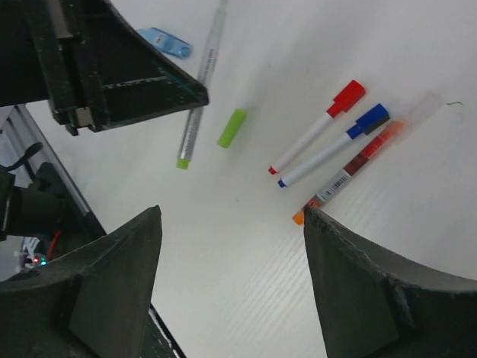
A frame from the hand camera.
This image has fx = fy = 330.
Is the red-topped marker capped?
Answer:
Yes, its red cap is on.
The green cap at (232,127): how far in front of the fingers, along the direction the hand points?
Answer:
0.164 meters
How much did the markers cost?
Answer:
The photo can't show that.
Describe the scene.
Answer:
Several markers and pen-like sticks lie scattered on a plain white surface, along with a small green piece and a blue object. Black gripper parts reach in from the left and bottom edges. Dark clutter is visible beyond the surface at the lower left.
